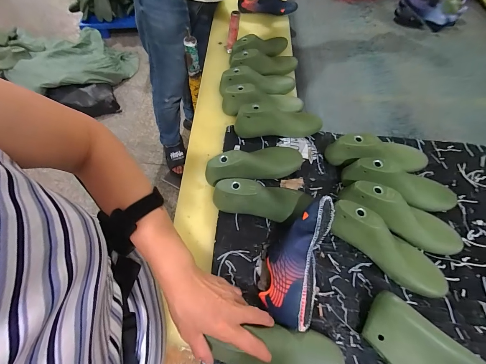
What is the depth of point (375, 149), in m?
0.505
